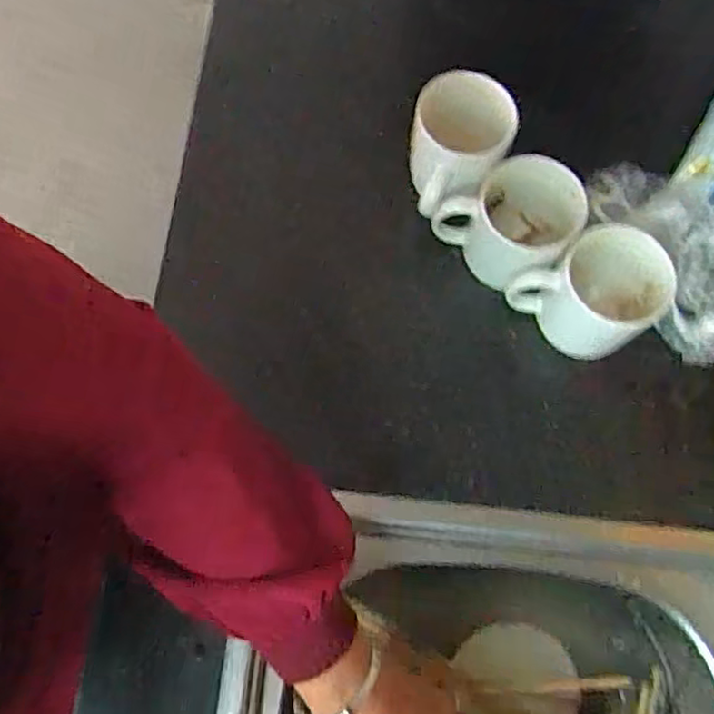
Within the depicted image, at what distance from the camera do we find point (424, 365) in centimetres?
49.1

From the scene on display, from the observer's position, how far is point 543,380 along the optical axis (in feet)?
1.62

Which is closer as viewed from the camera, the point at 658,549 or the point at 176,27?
the point at 658,549

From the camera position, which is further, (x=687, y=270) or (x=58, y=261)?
(x=687, y=270)

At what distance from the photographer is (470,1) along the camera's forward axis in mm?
990

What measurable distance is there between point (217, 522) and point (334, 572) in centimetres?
7.0

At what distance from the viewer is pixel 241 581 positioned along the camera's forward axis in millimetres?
324

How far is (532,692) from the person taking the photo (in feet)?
1.64

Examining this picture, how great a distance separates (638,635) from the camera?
0.51 metres

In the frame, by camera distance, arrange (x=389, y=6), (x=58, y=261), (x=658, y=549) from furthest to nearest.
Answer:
(x=389, y=6), (x=658, y=549), (x=58, y=261)

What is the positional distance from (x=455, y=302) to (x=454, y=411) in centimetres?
9.0

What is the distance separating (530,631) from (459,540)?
0.429 feet

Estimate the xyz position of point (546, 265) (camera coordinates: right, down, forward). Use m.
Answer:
(0.137, -0.066, 0.458)

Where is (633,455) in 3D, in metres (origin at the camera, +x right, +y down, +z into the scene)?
(0.208, 0.074, 0.477)

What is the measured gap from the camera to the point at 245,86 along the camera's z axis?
0.68m

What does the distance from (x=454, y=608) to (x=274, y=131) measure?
48.3cm

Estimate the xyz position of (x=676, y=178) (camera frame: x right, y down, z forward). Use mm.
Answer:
(262, -147, 521)

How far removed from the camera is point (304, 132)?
642mm

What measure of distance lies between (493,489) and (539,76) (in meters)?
0.85

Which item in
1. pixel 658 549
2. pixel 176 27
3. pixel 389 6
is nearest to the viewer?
pixel 658 549

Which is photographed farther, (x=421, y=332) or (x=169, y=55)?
(x=169, y=55)

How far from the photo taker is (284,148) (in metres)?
0.62

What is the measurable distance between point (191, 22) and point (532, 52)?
1.08 m
